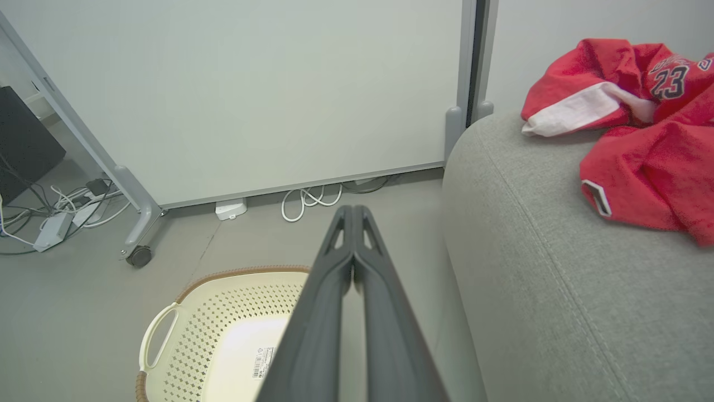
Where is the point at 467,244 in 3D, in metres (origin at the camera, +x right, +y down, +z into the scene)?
(0.155, 0.063, 0.377)

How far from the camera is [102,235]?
0.934 metres

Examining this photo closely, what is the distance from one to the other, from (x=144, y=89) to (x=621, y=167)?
0.857 metres

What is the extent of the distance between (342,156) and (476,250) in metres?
0.499

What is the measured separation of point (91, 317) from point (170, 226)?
0.323 metres

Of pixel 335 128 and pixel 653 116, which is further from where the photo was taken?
pixel 335 128

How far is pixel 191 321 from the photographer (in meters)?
0.503

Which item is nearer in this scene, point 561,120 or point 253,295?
point 561,120

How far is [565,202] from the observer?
25.4cm

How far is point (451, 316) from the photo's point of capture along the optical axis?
21.09 inches

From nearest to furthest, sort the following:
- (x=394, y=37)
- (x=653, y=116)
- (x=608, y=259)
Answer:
(x=608, y=259) → (x=653, y=116) → (x=394, y=37)

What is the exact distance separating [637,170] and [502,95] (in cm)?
53.3

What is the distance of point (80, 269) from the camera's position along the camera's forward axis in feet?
2.678

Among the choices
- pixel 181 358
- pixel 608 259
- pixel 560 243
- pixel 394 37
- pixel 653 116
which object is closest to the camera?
pixel 608 259

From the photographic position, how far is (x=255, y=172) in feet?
2.598

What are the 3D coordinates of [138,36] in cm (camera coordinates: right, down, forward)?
(-46.0, -34.4, 55.5)

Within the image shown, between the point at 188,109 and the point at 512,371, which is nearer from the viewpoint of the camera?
the point at 512,371

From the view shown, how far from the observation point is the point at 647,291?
179 mm

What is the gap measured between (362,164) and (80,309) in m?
0.867

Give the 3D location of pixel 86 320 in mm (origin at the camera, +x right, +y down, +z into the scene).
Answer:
(-695, 316, 671)

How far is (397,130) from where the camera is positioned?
0.718m

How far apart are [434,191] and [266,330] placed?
0.575 metres

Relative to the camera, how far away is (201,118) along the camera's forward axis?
0.679 meters
